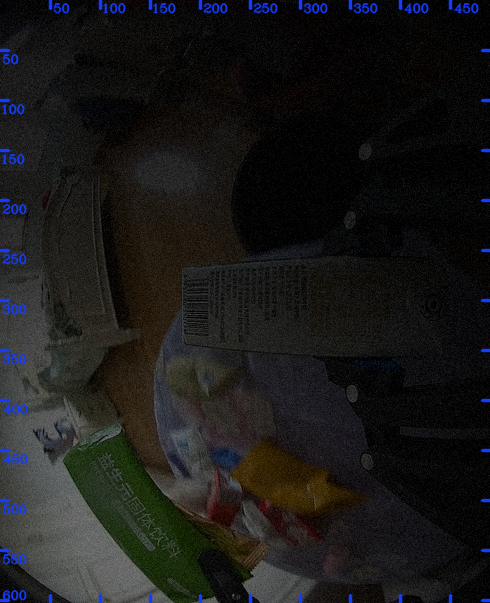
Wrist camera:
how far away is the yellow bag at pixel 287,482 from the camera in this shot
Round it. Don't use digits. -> seventeen centimetres
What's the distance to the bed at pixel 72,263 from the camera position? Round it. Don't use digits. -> one hundred twenty-four centimetres
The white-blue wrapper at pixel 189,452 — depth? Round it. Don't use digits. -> twenty-seven centimetres
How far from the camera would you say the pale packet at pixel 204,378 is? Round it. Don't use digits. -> twenty-two centimetres
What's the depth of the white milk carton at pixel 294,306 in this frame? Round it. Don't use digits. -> nine centimetres
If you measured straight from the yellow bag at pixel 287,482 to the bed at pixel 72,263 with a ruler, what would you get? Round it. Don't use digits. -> one hundred seventy-four centimetres
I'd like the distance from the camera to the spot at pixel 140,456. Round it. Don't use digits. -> one hundred ninety centimetres
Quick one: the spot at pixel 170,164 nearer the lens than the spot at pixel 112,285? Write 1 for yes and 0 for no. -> 1
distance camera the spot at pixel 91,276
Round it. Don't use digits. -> one hundred thirty-three centimetres
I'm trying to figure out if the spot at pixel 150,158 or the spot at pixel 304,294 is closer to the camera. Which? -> the spot at pixel 304,294
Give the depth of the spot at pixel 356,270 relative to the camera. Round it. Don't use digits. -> eight centimetres
